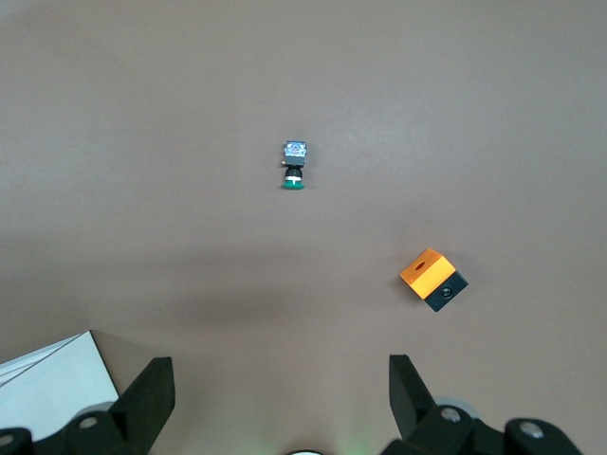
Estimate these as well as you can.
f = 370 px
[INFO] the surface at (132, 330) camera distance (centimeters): 68.7
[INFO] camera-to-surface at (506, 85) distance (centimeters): 62.0
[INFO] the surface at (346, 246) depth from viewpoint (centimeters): 66.2
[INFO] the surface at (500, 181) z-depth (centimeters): 64.1
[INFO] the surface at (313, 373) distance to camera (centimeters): 69.3
